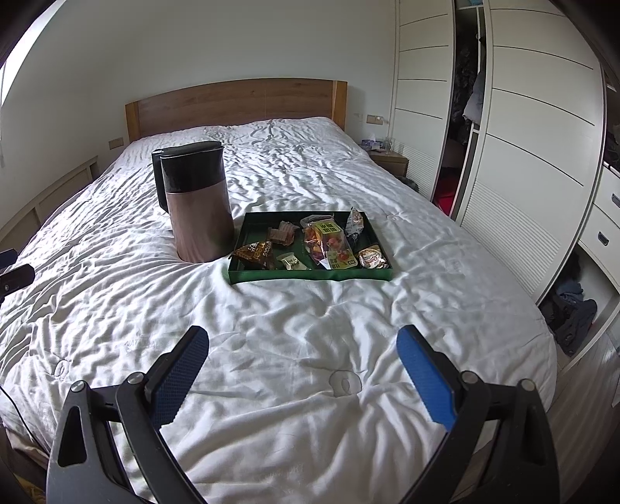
pixel column 132, row 126 observed depth	138 centimeters
pixel column 174, row 74 vs pixel column 274, row 432 closest	pixel column 274, row 432
pixel column 241, row 115 camera range	158 centimeters
farther target (pixel column 350, row 57, pixel column 221, row 419)	pixel column 350, row 57
viewer distance to pixel column 278, row 251	50 centimeters
pixel column 274, row 432 / pixel column 174, row 74 distance	222 centimeters
d(pixel column 221, row 419, pixel column 350, row 57)	232 centimeters
